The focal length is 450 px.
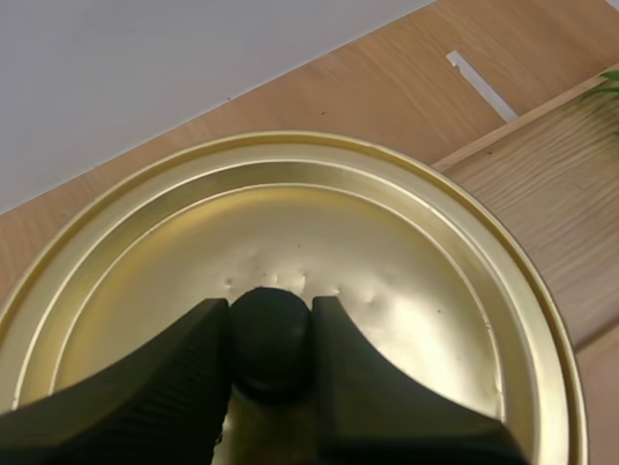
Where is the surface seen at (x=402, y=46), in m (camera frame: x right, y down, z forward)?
(0.084, -0.167, 0.397)

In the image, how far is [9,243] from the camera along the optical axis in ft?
1.130

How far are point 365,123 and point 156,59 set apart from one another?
0.543 ft

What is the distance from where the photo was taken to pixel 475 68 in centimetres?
38.3

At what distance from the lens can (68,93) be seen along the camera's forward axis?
0.297 metres

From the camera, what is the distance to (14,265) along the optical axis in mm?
338

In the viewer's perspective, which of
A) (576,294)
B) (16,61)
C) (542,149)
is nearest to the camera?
(16,61)

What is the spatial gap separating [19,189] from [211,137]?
0.489 ft

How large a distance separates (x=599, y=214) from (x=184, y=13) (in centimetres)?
32.3

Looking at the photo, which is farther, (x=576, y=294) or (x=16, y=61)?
(x=576, y=294)

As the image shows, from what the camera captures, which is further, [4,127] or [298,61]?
[298,61]

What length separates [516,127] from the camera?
0.349 m

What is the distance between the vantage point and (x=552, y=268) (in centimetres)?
30.6

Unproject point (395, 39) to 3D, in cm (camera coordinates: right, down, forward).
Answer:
(7.8, -17.5, 40.0)

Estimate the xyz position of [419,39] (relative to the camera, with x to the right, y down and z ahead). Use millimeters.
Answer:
(100, -175, 399)

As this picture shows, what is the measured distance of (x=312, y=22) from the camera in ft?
1.159

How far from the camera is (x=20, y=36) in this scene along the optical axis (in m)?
0.251

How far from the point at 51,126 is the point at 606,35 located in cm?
46.5

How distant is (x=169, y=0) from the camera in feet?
0.910

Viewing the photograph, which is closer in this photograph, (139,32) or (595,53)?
(139,32)

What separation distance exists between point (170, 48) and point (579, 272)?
322 mm

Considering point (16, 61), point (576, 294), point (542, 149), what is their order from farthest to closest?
point (542, 149), point (576, 294), point (16, 61)

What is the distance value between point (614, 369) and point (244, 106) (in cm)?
33.3
